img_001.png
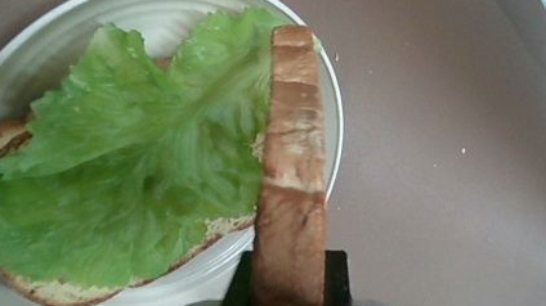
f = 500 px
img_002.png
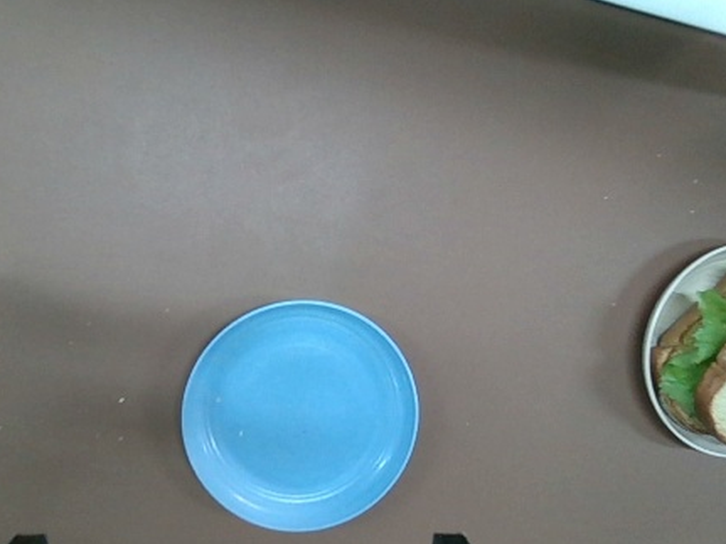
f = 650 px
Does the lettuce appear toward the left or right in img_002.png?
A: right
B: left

A: right

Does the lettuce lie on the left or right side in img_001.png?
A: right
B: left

B: left

